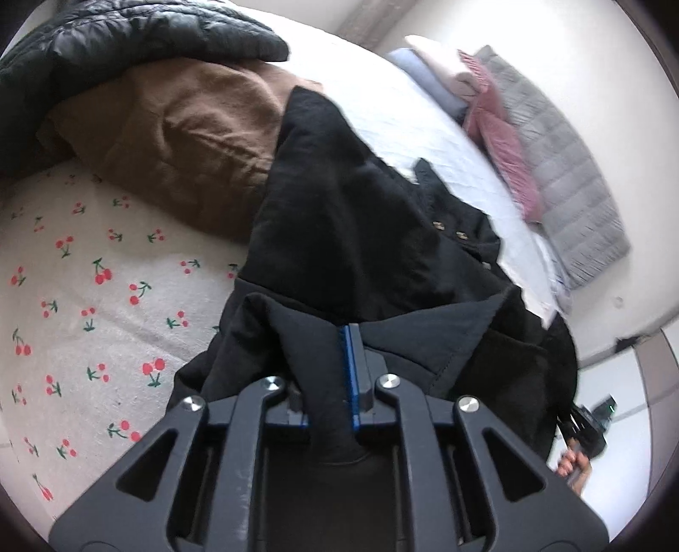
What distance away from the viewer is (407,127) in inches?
21.98

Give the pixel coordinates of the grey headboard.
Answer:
(572, 169)

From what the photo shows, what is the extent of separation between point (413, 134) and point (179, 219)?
0.584m

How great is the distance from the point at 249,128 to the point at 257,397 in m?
0.176

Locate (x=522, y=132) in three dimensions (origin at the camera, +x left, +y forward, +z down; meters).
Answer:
(-1.220, 1.160, -0.885)

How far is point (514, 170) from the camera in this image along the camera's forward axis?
1.056 m

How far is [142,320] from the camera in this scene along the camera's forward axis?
0.112 meters

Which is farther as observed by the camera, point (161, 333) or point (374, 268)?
point (374, 268)

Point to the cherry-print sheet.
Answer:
(84, 297)

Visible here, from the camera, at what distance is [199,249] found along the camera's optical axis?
0.153 meters

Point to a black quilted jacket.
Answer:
[126, 35]

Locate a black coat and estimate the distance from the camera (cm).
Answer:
[361,220], 17.2 cm

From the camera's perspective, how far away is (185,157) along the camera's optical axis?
0.456ft

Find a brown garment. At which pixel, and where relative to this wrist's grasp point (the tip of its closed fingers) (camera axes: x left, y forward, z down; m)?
[178, 140], offset (0.100, 0.003, -0.120)

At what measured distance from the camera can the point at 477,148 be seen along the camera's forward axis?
1134mm

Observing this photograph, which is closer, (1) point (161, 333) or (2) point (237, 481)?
(2) point (237, 481)

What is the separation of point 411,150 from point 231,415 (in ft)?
1.779

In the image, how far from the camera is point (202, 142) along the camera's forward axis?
14.0 centimetres

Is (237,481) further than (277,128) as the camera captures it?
No

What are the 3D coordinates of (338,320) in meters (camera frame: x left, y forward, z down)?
(-0.004, 0.149, 0.029)

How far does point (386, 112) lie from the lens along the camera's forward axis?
0.533m

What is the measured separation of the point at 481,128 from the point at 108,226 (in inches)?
60.39
